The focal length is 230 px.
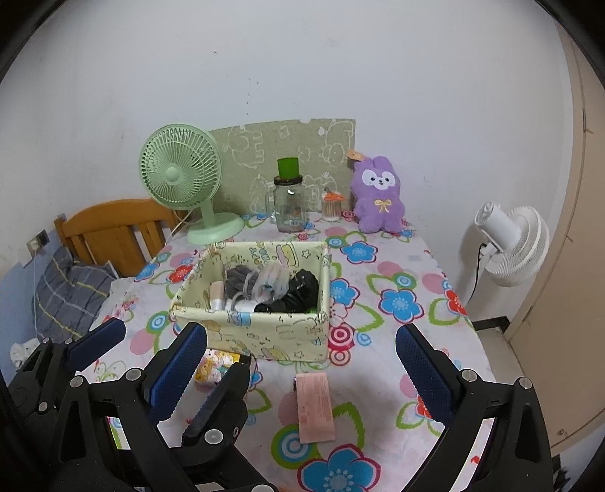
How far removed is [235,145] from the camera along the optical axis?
0.610m

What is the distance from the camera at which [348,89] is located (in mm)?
503

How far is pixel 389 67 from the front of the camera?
0.447 metres

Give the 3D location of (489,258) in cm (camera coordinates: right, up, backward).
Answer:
(61.9, 0.3, -57.8)

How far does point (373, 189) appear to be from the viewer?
55.0 centimetres

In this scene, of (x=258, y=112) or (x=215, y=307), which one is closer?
(x=215, y=307)

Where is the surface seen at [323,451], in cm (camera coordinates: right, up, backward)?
(2.4, -20.9, -18.9)

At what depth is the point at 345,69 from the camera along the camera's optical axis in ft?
1.534

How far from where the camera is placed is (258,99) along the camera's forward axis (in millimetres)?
531

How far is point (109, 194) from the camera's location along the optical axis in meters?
0.685

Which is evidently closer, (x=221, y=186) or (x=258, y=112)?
(x=258, y=112)

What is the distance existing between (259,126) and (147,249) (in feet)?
2.198

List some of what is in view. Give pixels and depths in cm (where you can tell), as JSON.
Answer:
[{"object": "flowered tablecloth", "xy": [397, 273], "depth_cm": 43.5}, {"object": "clear plastic packet", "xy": [274, 282]}, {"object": "pink packet", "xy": [315, 407], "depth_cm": 23.0}]

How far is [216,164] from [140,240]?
601 millimetres

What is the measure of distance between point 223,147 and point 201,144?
0.216 meters

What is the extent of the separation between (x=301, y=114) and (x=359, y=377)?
628mm

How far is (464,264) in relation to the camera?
0.786 metres
